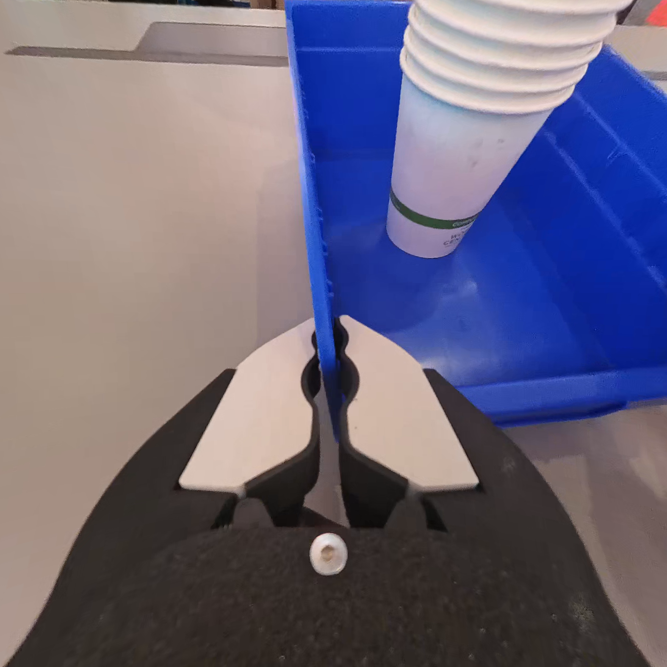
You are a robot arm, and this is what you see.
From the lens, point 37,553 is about 14.8 cm away.
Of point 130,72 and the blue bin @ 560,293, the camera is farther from point 130,72.
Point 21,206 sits 26.3 cm from the camera.
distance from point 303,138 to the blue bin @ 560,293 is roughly 21.3 cm
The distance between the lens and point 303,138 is 14.8 cm.
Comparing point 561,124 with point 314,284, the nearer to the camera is point 314,284.
